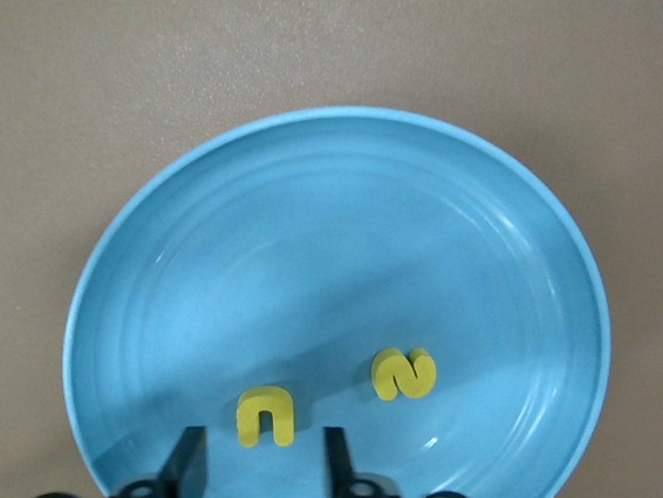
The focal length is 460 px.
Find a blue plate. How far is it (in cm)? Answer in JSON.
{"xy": [266, 226], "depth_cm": 16.6}
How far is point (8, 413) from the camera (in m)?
0.190
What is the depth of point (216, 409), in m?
0.185
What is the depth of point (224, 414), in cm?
18.6
